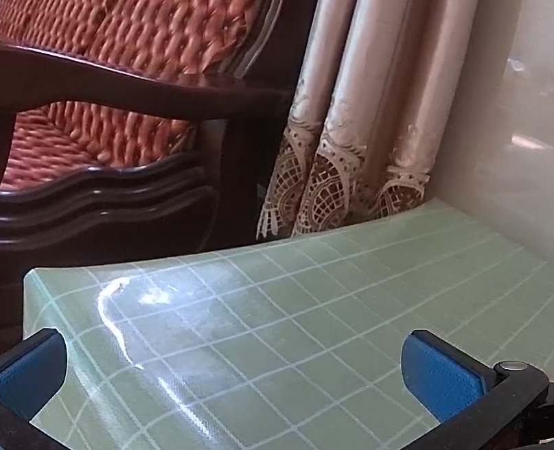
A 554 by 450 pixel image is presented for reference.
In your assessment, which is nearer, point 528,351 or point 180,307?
point 180,307

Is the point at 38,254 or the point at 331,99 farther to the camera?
the point at 331,99

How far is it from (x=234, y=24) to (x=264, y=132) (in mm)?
179

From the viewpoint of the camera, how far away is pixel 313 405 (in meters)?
0.262

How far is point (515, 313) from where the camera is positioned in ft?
1.383

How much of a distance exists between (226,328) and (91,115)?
31.88 inches

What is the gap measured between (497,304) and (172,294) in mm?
289

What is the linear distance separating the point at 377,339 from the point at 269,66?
52.0 cm

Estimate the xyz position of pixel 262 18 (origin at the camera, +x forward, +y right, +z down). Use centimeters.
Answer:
(73.9, -1.8, -31.4)

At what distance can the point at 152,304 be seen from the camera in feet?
0.995

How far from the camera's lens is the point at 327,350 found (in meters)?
0.311

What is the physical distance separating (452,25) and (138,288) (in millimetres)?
521

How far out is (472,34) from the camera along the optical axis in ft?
2.133

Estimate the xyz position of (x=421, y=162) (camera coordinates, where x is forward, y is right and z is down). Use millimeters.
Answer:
(674, 197, -83)

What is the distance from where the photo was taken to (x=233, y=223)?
2.580ft

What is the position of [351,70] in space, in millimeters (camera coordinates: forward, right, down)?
(621, 95, -192)

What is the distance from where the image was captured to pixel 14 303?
581mm

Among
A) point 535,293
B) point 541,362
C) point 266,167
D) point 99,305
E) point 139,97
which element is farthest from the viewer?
point 266,167

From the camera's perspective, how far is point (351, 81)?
624mm

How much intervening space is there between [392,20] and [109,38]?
64.6cm

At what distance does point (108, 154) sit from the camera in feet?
3.003

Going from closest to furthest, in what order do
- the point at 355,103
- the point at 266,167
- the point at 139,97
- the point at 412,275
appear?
the point at 412,275
the point at 139,97
the point at 355,103
the point at 266,167

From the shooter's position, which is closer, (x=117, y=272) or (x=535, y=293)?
(x=117, y=272)
